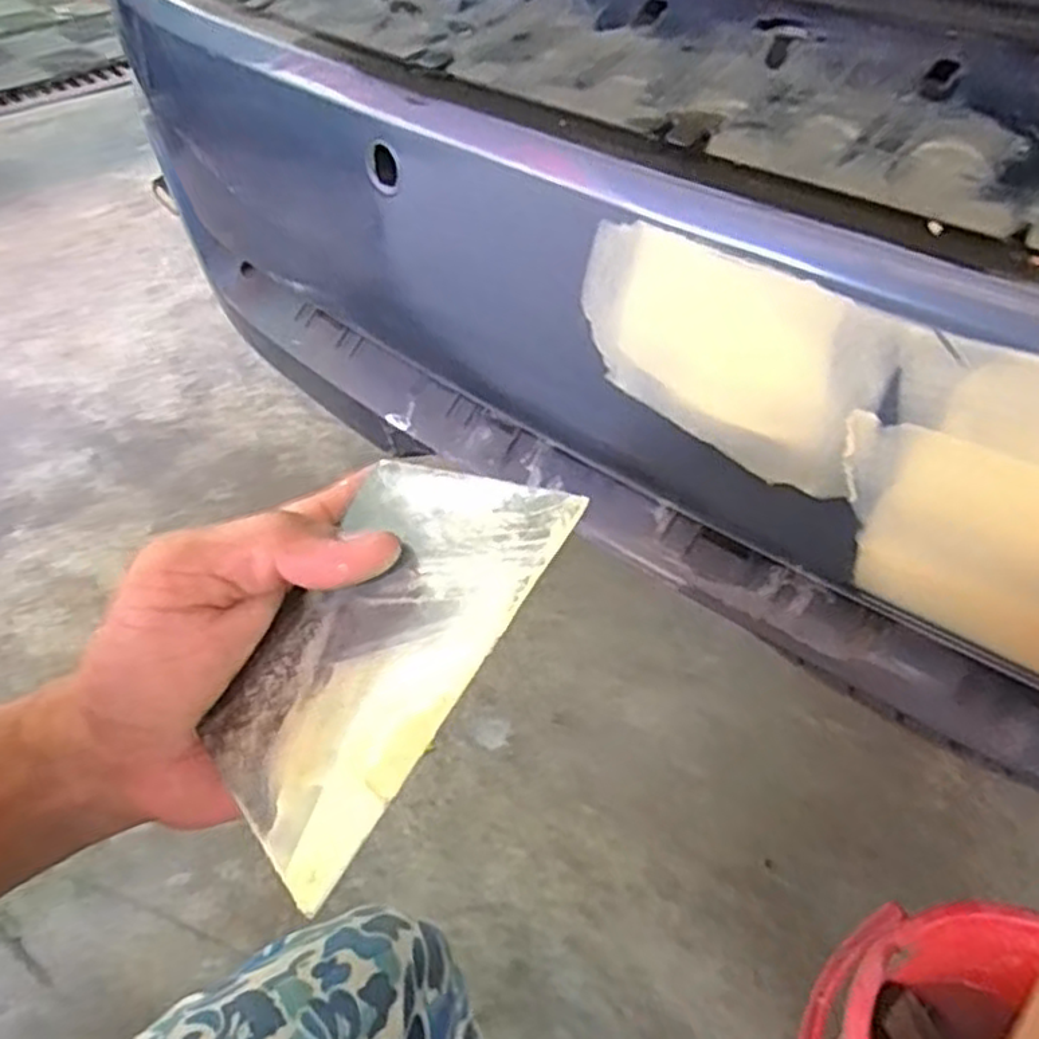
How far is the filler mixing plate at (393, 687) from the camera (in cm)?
24.4
